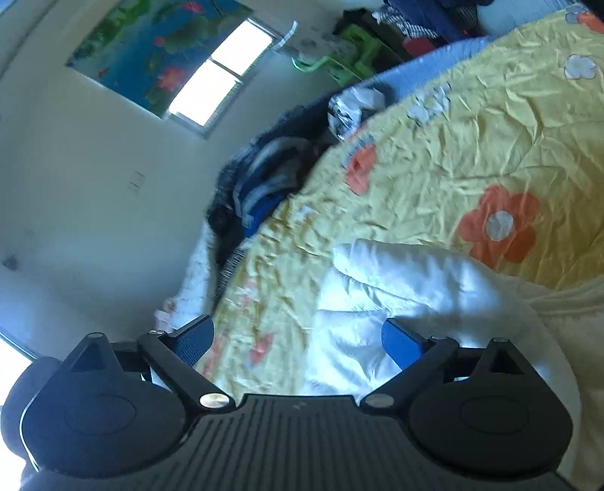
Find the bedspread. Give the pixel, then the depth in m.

(471, 144), 0.288 m

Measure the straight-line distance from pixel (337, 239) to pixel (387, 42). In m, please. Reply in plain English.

Estimated: 2.030 m.

